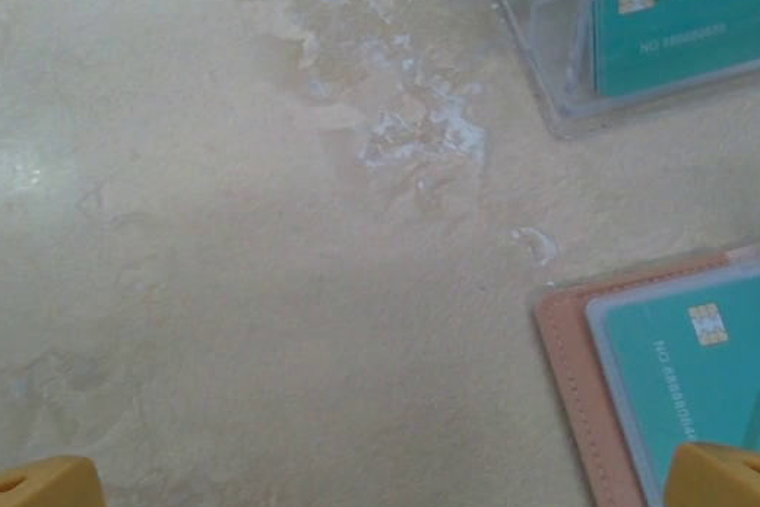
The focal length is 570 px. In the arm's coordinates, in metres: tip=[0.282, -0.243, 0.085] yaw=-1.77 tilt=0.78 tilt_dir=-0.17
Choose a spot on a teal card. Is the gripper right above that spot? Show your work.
Teal card: pixel (711, 361)
Going straight down, the gripper lands at: (381, 468)
Offset right in the picture ~ 0.091 m
Offset up in the picture ~ 0.029 m
Picture right, in the arm's axes = (cos(yaw), sin(yaw)) = (cos(-1.77), sin(-1.77)) = (-0.198, -0.980)
Picture up, in the arm's axes = (-sin(yaw), cos(yaw)) = (0.980, -0.198)
Move = offset right * picture right + offset up * picture up = 0.091 * (-0.198, -0.980) + 0.029 * (0.980, -0.198) = (0.010, -0.095) m
Target = tip + move = (0.282, -0.243) + (0.010, -0.095) = (0.292, -0.338) m
Length of the move = sqrt(0.010**2 + (-0.095)**2) = 0.096 m
Lined up (within 0.02 m)? 0.096 >= 0.02, so no
